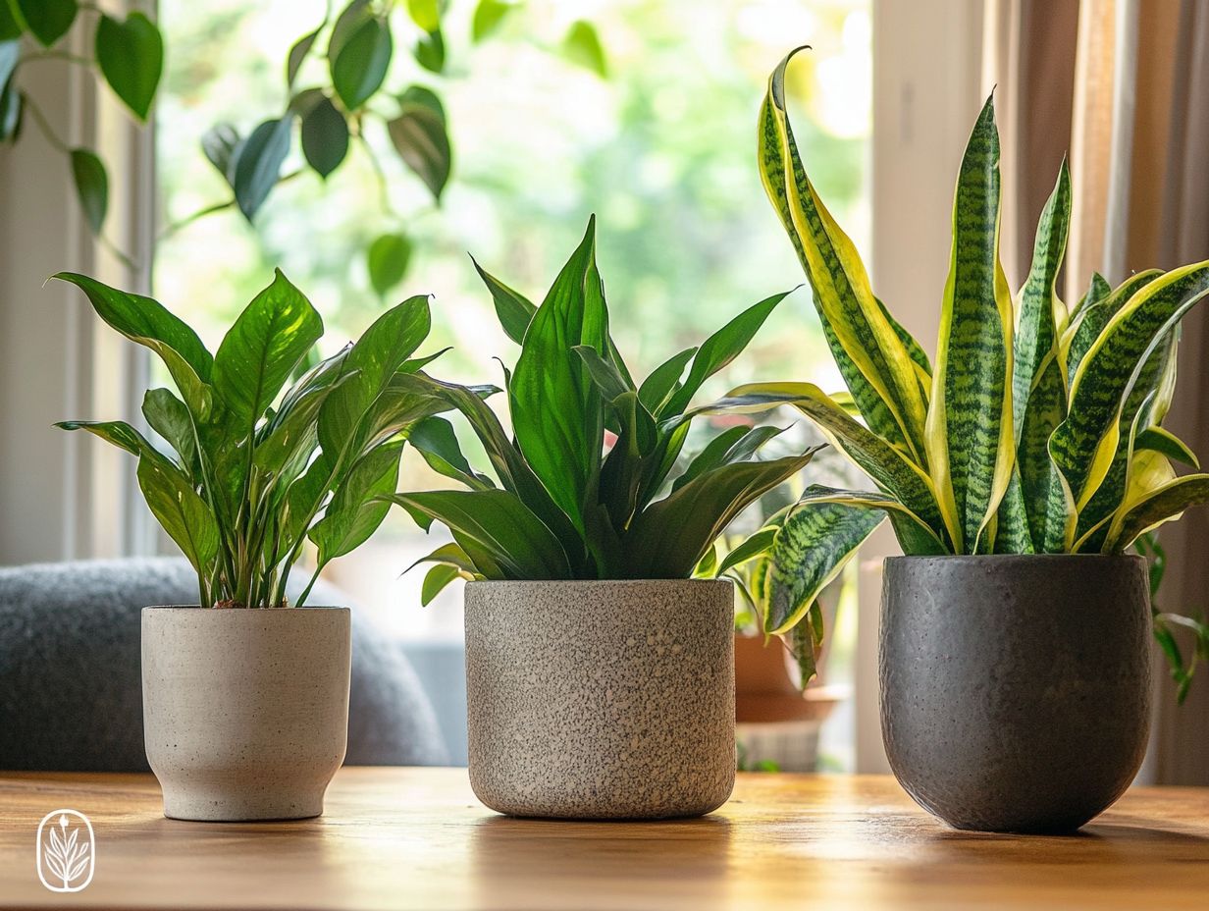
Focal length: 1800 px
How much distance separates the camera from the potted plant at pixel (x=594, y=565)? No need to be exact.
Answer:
Roughly 119cm.
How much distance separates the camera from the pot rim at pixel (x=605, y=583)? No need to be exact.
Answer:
Roughly 114cm.
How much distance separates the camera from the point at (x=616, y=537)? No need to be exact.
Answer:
Roughly 117cm.
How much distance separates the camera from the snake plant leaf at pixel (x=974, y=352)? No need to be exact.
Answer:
Roughly 112cm.
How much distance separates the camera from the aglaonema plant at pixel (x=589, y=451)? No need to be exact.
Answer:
Roughly 117cm.
